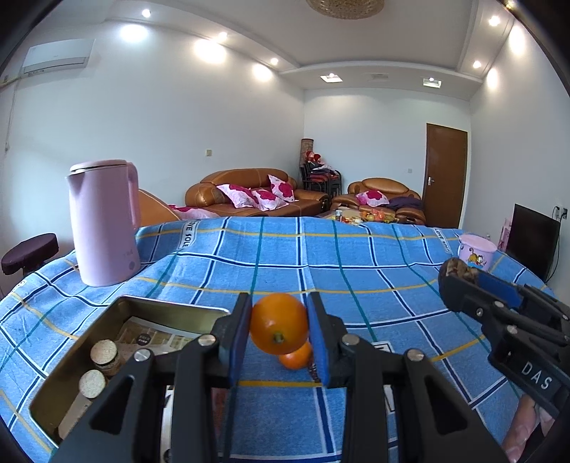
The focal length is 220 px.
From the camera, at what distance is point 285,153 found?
3895mm

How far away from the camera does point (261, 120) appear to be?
316.7 centimetres

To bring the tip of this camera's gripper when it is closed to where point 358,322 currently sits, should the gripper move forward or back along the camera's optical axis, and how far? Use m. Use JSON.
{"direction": "forward", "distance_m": 0.121}

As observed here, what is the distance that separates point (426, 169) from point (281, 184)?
277.0 centimetres

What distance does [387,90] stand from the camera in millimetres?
3124

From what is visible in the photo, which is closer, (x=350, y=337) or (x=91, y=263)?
(x=350, y=337)

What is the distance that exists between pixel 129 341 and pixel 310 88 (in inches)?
202.67

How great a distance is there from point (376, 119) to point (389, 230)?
13.677ft

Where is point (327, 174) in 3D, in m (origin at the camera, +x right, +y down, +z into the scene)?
(0.889, -1.264, 3.766)

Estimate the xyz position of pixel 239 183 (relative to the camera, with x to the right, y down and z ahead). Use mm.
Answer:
(-501, -777, 2698)

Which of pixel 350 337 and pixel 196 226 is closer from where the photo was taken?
pixel 350 337

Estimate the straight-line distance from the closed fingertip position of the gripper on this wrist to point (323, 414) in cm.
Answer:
11.5

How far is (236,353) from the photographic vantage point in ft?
0.244

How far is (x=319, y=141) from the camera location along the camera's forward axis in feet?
13.615

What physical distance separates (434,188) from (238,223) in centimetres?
423.5

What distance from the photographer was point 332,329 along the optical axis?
8.5 centimetres

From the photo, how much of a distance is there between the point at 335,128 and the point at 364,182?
135.3 cm

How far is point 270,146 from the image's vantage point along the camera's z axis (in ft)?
11.487

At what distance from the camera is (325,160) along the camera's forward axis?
4.184 metres

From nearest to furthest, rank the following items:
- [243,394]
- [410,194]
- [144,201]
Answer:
[243,394], [144,201], [410,194]

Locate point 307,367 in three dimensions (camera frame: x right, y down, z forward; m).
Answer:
(0.028, 0.119, 0.184)

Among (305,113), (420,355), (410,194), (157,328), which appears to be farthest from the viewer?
(305,113)

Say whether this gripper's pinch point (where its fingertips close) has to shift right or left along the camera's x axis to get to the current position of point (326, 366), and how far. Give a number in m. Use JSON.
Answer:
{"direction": "right", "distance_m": 0.018}

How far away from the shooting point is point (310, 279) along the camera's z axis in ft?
1.136

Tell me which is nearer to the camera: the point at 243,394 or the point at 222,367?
the point at 222,367

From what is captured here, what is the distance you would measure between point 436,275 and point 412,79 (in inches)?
162.10

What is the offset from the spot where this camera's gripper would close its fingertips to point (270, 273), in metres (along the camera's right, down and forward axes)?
(-0.014, 0.016, 0.239)
